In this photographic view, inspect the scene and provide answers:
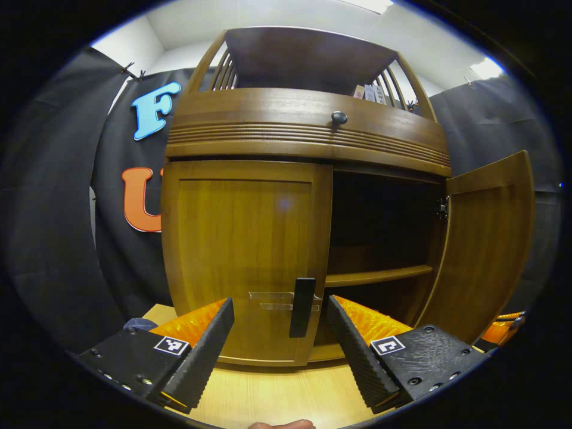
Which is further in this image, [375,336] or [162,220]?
[162,220]

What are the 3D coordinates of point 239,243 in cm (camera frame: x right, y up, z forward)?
(-7.0, -4.9, 27.5)

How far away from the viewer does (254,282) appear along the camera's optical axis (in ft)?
0.93

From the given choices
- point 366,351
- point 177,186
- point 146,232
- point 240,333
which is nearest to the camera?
point 366,351

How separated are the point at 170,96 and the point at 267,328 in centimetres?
102.4

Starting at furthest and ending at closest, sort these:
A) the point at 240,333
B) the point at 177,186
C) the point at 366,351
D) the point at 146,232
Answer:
the point at 146,232 > the point at 240,333 > the point at 177,186 > the point at 366,351

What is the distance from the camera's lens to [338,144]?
0.893 ft

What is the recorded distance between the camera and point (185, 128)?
244mm

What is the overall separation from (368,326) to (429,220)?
0.37m

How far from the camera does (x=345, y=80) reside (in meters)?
0.57

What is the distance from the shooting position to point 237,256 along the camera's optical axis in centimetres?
27.6

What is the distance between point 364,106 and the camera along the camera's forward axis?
0.904 feet

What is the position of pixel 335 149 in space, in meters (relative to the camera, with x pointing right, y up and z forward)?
(0.075, 0.114, 0.271)

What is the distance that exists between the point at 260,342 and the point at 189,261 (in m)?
0.24

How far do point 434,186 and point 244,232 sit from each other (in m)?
0.40

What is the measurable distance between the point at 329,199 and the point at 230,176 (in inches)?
6.00

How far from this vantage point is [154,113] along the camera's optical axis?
1.836ft

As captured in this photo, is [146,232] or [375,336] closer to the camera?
[375,336]

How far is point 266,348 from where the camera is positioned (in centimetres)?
30.8

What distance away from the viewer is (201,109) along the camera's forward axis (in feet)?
0.81

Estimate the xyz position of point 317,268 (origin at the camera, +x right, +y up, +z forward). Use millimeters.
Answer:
(52, -99, 295)

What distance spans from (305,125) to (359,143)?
3.67 inches

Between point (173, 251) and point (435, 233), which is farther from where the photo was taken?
point (435, 233)
